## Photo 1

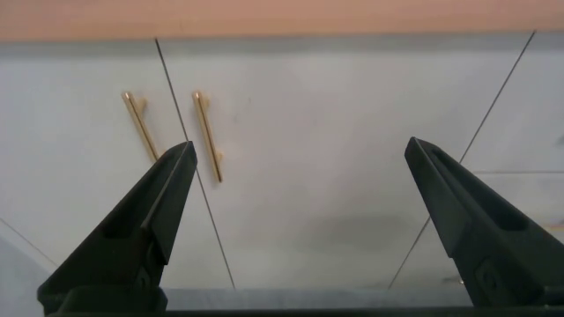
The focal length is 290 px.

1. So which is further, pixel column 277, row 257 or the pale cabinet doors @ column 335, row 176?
pixel column 277, row 257
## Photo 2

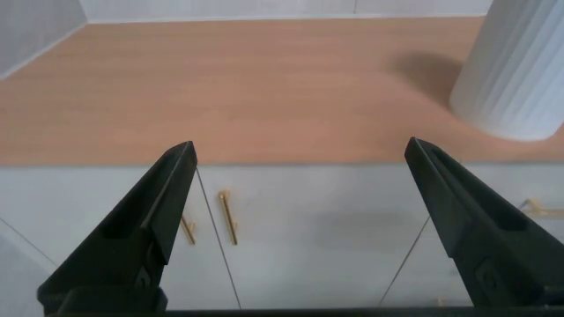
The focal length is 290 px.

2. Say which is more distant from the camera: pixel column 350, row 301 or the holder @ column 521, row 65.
pixel column 350, row 301
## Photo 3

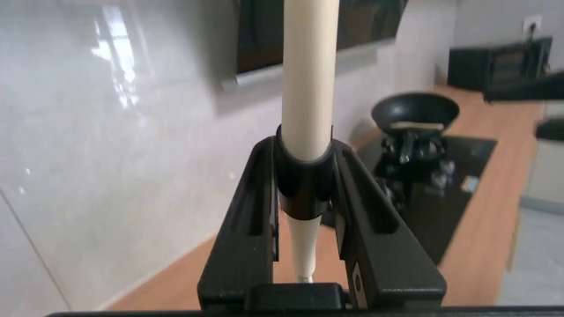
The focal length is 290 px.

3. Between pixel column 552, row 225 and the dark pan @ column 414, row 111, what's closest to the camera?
dark pan @ column 414, row 111
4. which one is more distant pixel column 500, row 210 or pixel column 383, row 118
pixel column 383, row 118
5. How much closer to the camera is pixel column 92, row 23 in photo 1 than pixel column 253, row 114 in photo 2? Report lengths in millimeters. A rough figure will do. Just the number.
194
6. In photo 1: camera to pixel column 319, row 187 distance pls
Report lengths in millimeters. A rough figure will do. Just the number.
468
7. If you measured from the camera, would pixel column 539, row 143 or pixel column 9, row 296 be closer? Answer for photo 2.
pixel column 539, row 143
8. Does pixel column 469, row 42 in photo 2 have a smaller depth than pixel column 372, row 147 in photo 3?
Yes
